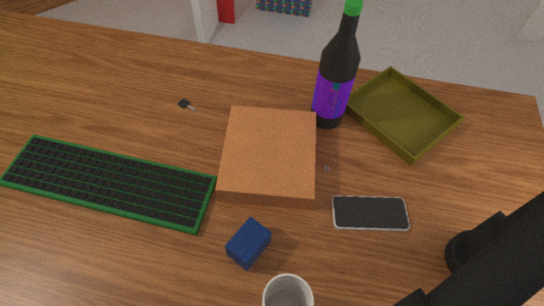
### Let me know the depth of the keyboard at column 111, row 183. No need to be exact.
Roughly 71 cm

### i need the depth for the box at column 268, row 158
No need to be exact.
Roughly 71 cm

### Please estimate how far the point at column 383, row 100 lies from the phone at column 370, row 213. No need to be exact.
Roughly 32 cm

### What's the distance from my viewpoint to the block at column 248, row 243? No need to be exact.
Roughly 61 cm

### What depth would a depth sensor at the camera report for the phone at column 370, row 213? No need to be exact.
Roughly 70 cm

